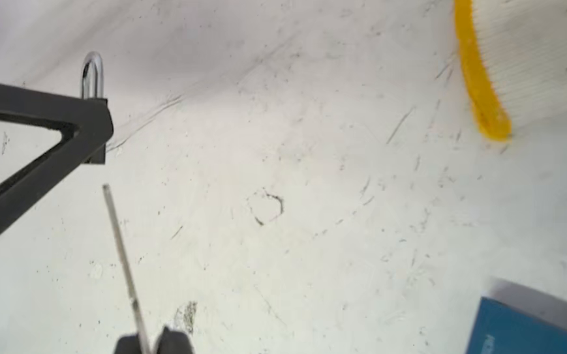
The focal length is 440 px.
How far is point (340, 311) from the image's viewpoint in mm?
252

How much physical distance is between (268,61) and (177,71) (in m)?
0.08

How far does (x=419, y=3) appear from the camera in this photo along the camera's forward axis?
0.25 m

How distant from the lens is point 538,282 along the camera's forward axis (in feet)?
0.72

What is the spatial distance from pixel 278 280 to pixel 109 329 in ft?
0.49

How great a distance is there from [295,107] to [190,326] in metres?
0.15

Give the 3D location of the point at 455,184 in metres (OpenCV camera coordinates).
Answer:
(0.073, 0.001, 0.236)

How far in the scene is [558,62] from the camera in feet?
0.70

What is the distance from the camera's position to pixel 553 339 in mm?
204

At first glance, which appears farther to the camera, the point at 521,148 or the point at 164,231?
the point at 164,231

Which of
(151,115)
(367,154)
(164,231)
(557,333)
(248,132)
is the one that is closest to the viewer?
(557,333)

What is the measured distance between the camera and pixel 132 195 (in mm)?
339

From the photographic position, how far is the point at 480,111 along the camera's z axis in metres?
0.23

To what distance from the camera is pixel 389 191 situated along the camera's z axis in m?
0.25

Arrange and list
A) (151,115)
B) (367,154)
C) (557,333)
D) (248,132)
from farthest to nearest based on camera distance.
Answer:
1. (151,115)
2. (248,132)
3. (367,154)
4. (557,333)

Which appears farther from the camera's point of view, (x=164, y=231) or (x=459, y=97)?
(x=164, y=231)

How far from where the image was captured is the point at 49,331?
364 millimetres

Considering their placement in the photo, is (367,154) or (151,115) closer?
(367,154)

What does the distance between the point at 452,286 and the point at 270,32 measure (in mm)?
167

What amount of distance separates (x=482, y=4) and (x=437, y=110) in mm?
49

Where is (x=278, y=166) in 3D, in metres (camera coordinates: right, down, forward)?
(-0.005, -0.007, 0.280)

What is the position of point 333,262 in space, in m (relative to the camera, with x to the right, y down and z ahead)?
(0.022, 0.040, 0.257)
